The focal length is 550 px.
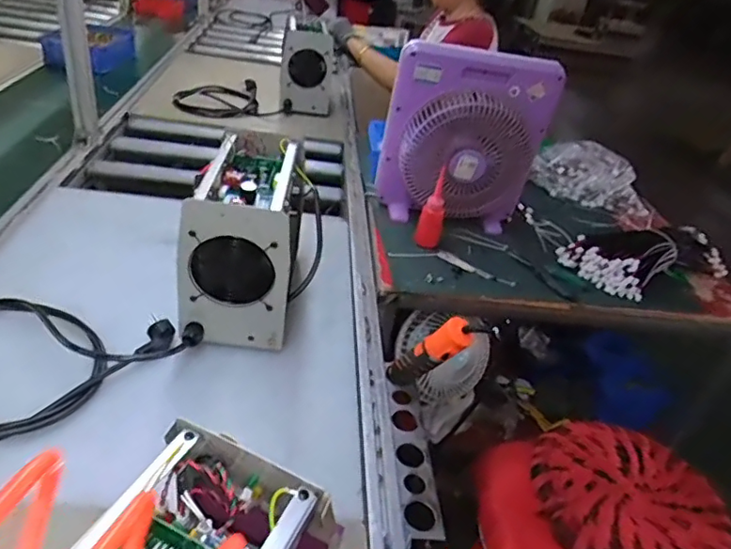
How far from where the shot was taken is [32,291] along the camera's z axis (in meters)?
0.85

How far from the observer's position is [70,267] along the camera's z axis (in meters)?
0.91

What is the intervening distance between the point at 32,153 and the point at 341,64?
1351mm

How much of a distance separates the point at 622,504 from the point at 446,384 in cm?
37.5

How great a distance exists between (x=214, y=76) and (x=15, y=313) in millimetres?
1262

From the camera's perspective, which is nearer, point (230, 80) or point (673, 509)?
point (673, 509)

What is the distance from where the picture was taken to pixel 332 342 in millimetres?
894

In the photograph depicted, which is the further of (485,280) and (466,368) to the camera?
(466,368)

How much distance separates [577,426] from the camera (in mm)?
1002

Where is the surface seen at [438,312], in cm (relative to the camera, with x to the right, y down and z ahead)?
(13.9, 7.3, 105.7)

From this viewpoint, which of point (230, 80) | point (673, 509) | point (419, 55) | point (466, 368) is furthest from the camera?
point (230, 80)

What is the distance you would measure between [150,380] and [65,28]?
2.911ft

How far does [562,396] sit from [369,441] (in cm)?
87.3

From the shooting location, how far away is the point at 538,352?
1.49 metres

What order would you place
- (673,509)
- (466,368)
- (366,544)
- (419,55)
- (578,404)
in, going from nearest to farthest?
(366,544)
(673,509)
(419,55)
(466,368)
(578,404)

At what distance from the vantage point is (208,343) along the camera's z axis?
816 mm

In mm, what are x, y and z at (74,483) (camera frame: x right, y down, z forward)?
(-334, 240, 636)

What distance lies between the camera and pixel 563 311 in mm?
1052

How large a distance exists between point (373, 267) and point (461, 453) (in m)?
0.58

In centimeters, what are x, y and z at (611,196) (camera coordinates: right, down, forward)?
(62.5, -19.7, 140.8)

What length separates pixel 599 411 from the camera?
4.994 ft

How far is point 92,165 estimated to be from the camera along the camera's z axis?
4.245ft

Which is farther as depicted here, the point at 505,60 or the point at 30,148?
the point at 30,148
